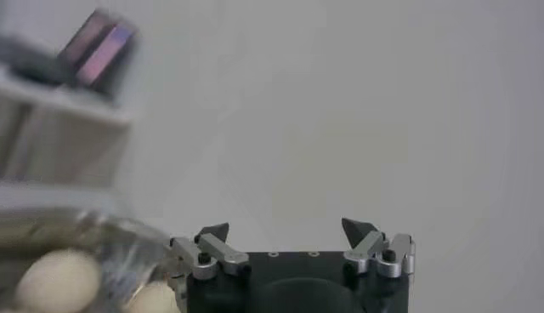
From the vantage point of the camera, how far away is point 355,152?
51.4 cm

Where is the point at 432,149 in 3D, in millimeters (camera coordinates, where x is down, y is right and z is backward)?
(-20, 256, -451)

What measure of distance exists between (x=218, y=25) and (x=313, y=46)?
1.024 ft

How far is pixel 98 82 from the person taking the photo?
0.929m

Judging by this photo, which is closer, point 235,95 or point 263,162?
point 263,162

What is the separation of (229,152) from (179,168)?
0.543 feet

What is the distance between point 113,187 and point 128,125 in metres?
0.201

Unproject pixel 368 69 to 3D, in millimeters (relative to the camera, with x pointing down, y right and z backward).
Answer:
(-176, 180, -532)

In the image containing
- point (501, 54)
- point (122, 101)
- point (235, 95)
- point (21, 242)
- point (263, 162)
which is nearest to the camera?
point (21, 242)

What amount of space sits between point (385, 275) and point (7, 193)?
82.1cm

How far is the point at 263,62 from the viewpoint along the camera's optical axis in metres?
0.663

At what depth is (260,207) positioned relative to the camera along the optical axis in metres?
0.590

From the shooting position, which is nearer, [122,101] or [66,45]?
[122,101]

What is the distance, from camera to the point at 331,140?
541mm

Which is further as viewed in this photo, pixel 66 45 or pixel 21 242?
pixel 66 45

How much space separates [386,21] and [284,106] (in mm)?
255

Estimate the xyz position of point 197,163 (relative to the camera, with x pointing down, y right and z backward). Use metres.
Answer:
(0.005, -0.193, -0.705)

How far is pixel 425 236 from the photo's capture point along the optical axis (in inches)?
17.02

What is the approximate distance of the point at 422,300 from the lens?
41.6cm

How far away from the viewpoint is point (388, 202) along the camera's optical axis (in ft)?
1.541

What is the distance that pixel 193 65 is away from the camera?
31.04 inches

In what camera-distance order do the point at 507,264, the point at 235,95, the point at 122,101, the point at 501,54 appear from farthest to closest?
the point at 122,101, the point at 235,95, the point at 501,54, the point at 507,264

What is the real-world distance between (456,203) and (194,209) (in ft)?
1.774
